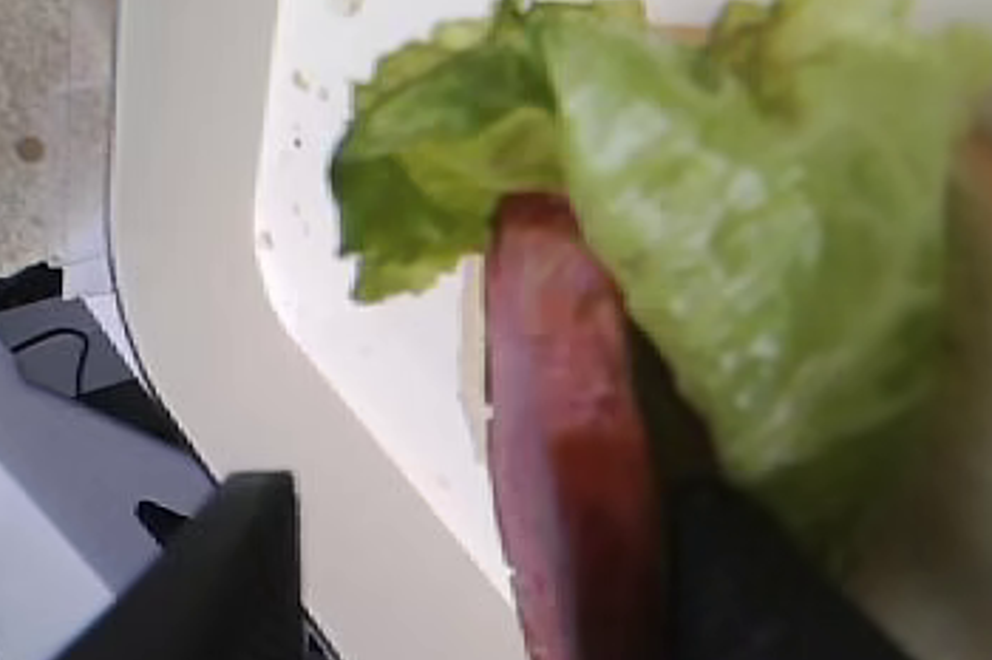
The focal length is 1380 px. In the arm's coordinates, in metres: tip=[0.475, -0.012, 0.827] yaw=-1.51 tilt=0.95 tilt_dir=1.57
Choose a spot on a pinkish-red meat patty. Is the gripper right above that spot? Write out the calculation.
Pinkish-red meat patty: at (571, 531)
Going straight down, the gripper lands at: (864, 427)
Gap right in the image ≈ 0.006 m (as if seen from straight overhead; perspective puts the point's pixel left of the landing spot)
Gap up in the image ≈ 0.008 m (as if seen from straight overhead; perspective puts the point's pixel below the landing spot)
Image right, in the arm's axes = (cos(yaw), sin(yaw)) = (cos(-1.51), sin(-1.51)) = (0.061, -0.998)
Image up, in the arm's axes = (-sin(yaw), cos(yaw)) = (0.998, 0.061)
Move = gap right × image right + gap up × image up = 0.006 × (0.061, -0.998) + 0.008 × (0.998, 0.061) = (0.008, -0.006) m
Target = tip + move = (0.475, -0.012) + (0.008, -0.006) = (0.483, -0.018) m
Length of the move = √(0.008² + (-0.006)²) = 0.010 m
Lined up (within 0.02 m)? 0.010 < 0.02, so yes
